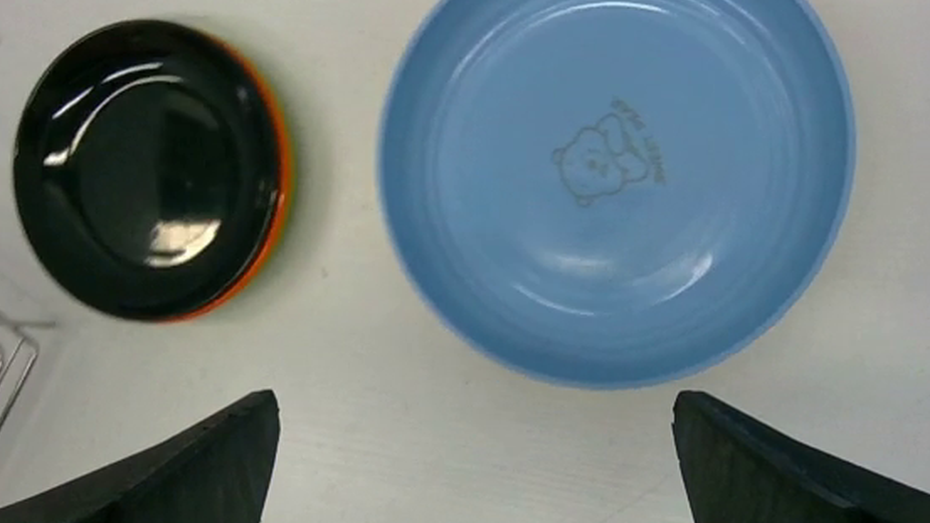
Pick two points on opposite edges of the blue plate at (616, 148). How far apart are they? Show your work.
True size ≈ 19.6 cm
Opposite edges: (380, 153), (853, 153)
Apparent size = 853 - 380 = 473 px
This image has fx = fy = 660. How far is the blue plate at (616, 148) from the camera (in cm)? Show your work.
Distance = focal length × true size / apparent size = 660 × 19.6 / 473 = 27.3 cm
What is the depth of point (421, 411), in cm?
33.6
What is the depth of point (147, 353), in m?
0.365
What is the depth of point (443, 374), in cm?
33.3
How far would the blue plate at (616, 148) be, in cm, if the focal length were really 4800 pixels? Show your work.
Distance = focal length × true size / apparent size = 4800 × 19.6 / 473 = 198.9 cm
